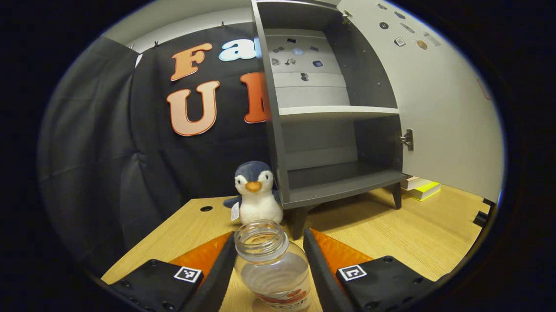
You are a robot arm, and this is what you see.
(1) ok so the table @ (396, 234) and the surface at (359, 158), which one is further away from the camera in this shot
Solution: The farther one is the surface at (359, 158).
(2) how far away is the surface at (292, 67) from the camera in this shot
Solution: It's about 59.3cm away.
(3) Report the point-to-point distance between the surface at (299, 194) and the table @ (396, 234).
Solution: 30.9cm
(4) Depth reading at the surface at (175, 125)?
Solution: Approximately 74.1cm.
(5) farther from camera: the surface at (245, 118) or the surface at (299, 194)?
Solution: The more distant is the surface at (245, 118).
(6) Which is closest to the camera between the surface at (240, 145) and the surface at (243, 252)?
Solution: The closer one is the surface at (243, 252).
